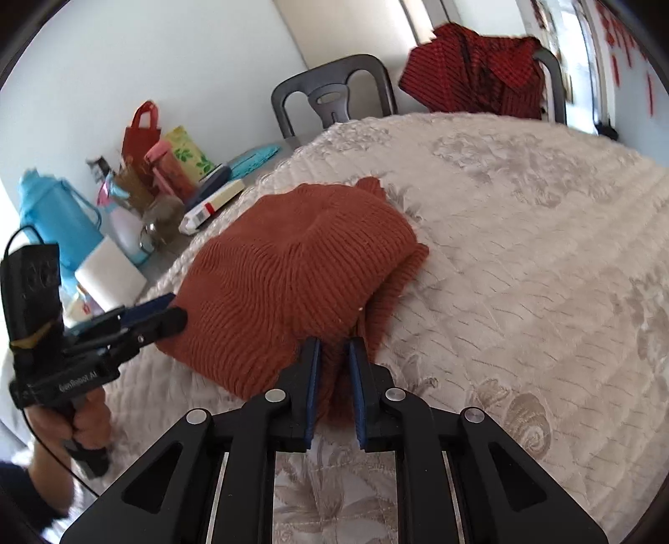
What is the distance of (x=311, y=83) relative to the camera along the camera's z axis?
60.4cm

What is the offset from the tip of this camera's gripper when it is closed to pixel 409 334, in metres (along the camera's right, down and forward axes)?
(0.043, -0.007, 0.010)

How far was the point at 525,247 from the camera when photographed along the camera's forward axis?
14.5 cm

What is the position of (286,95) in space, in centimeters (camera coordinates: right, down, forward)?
(-14.7, -59.2, 65.7)

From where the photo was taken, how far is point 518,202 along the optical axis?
174mm

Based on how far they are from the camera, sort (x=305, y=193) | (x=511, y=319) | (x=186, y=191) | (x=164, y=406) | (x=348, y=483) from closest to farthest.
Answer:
(x=348, y=483) < (x=511, y=319) < (x=164, y=406) < (x=305, y=193) < (x=186, y=191)

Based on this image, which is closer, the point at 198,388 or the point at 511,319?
the point at 511,319

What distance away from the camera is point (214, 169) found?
62.0cm

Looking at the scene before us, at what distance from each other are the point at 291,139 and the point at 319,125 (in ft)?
0.62

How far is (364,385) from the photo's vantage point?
0.08 m

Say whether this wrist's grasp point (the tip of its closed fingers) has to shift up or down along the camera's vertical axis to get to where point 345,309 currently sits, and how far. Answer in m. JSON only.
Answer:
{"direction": "up", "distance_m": 0.024}

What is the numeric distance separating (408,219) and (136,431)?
0.31 meters

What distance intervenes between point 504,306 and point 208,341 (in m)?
0.18

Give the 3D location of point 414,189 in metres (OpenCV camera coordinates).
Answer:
(0.081, -0.091, 0.236)

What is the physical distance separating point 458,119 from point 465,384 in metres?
0.44

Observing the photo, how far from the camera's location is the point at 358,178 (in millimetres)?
290

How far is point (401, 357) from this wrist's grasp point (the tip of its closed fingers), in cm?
3.7

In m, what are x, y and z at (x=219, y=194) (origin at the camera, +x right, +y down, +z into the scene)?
(-0.201, -0.155, 0.410)

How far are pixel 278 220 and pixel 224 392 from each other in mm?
144

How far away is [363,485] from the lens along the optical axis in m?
0.09

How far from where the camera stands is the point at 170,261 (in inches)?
14.05

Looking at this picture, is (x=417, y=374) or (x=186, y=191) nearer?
(x=417, y=374)

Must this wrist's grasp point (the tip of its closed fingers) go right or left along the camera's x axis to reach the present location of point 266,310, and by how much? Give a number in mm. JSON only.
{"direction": "left", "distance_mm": 37}

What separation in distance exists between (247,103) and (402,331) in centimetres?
98.8

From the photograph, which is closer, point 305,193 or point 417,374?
point 417,374

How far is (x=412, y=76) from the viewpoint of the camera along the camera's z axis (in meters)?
0.54

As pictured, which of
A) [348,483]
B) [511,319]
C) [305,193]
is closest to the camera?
[348,483]
